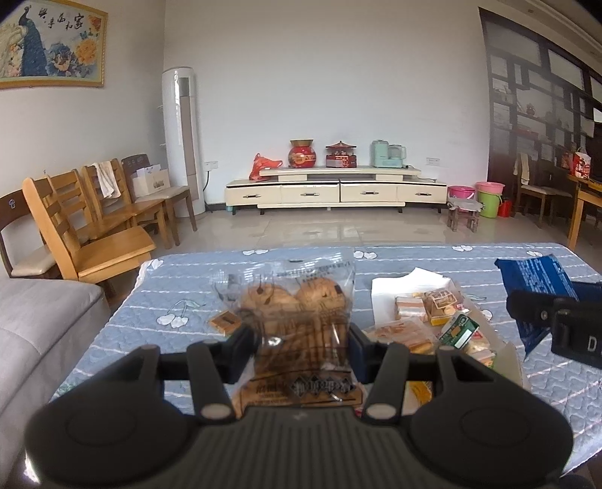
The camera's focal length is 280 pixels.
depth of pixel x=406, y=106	2.2 m
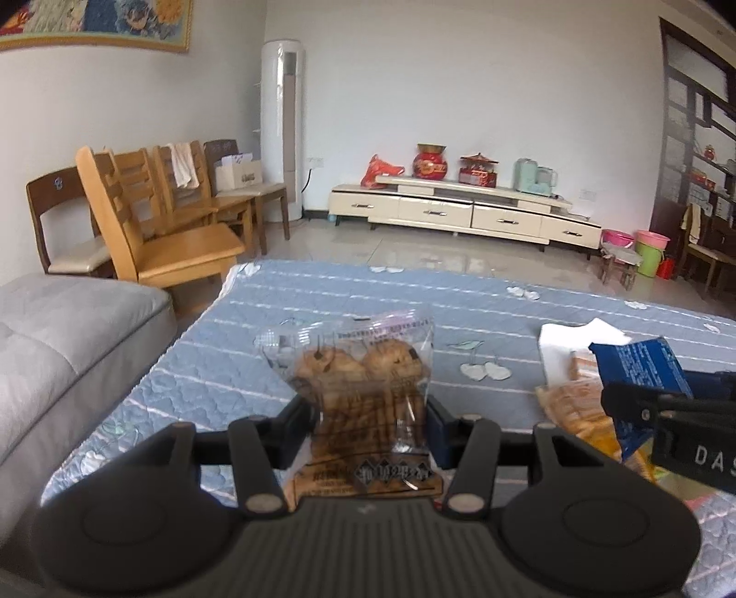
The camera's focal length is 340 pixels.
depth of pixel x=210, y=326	0.4 m
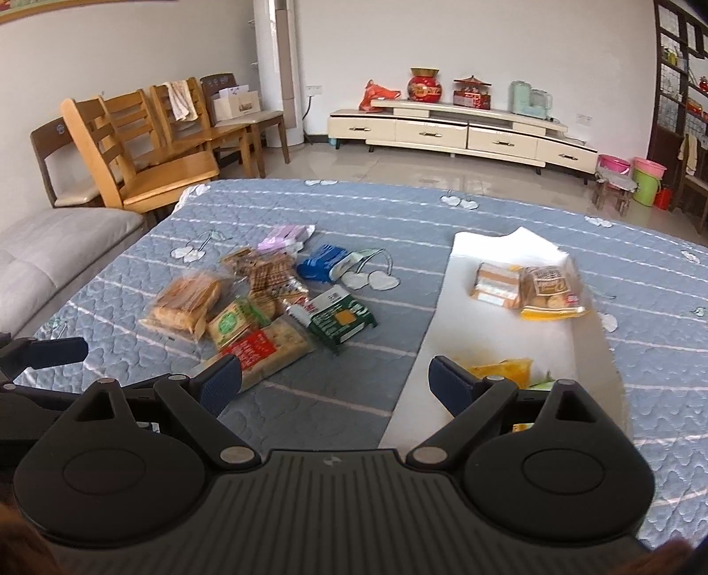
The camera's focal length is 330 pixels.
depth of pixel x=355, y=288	0.3 m
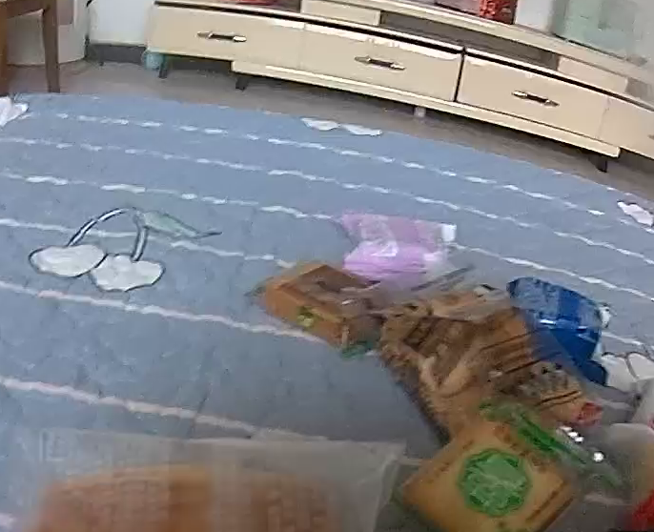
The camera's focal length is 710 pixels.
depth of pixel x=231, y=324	0.3 m
